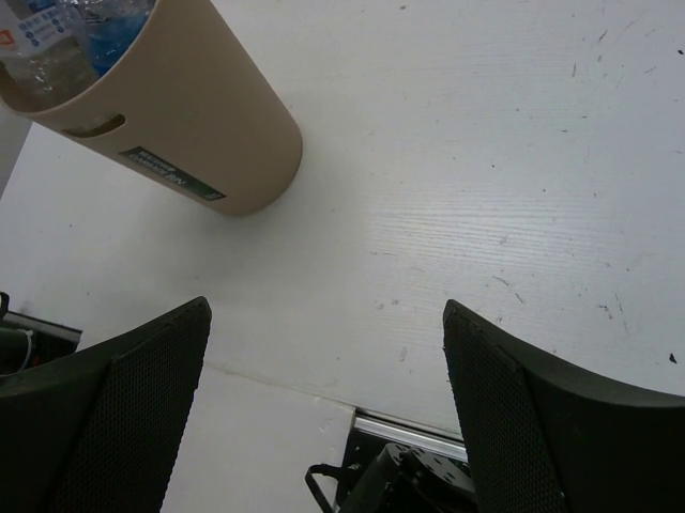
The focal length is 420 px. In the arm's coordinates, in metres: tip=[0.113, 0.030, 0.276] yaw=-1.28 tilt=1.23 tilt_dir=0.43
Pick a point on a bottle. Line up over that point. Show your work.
Bottle: pixel (41, 56)
Going straight down, the gripper lands at: (447, 364)
Offset right in the image ≈ -0.235 m
Offset up in the image ≈ 0.207 m
Image right, in the arm's axes = (cos(yaw), sin(yaw)) = (cos(-1.28), sin(-1.28)) = (0.287, -0.958)
Image up, in the arm's axes = (-sin(yaw), cos(yaw)) = (0.958, 0.287)
Move = offset right × image right + offset up × image up = -0.235 × (0.287, -0.958) + 0.207 × (0.958, 0.287) = (0.131, 0.285) m
Goal = tip + move = (0.113, 0.030) + (0.131, 0.285) = (0.244, 0.315) m
Length of the move = √(0.131² + 0.285²) = 0.314 m
Lined up before moving (within 0.02 m)? 0.314 ≥ 0.02, so no
